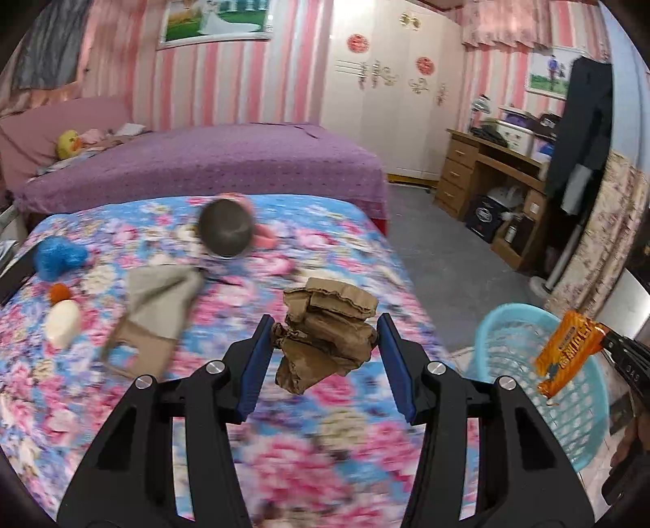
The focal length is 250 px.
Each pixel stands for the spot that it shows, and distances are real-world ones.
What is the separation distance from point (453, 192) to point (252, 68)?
2419mm

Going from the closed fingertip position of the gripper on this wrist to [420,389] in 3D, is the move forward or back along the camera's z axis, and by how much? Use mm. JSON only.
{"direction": "back", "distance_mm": 64}

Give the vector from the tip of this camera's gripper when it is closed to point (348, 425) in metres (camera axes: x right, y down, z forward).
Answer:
(0.017, 0.081, 0.016)

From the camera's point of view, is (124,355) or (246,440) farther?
(124,355)

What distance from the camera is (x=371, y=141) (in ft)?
7.449

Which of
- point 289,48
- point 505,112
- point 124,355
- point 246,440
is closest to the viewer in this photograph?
point 246,440

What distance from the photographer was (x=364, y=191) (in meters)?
1.031

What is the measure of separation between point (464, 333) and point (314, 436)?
954mm

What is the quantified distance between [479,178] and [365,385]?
2.100 meters

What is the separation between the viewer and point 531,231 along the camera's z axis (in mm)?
1211

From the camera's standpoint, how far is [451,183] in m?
1.938

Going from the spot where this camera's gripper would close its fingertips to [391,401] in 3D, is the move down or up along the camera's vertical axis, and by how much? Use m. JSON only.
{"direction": "down", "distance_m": 0.073}

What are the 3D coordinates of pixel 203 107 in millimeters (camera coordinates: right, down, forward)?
(-1345, -1676, 2177)

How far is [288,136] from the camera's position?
132.2cm

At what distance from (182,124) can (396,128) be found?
2.342m

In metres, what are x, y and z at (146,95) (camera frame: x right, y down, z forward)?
(-2.030, -1.857, 1.849)

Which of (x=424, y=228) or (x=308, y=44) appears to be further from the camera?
(x=308, y=44)

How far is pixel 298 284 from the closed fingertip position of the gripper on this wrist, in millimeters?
136

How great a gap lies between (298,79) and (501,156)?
2.189m

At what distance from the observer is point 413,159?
2456 millimetres

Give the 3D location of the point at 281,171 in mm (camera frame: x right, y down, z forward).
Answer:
(-166, -335, 919)

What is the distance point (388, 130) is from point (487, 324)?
246.1cm

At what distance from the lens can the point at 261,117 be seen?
2.432m

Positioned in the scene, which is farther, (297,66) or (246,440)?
(297,66)

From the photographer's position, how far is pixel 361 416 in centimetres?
15.3

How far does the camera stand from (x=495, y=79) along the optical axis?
1.598 meters

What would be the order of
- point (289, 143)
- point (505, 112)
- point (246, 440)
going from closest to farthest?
point (246, 440) → point (289, 143) → point (505, 112)
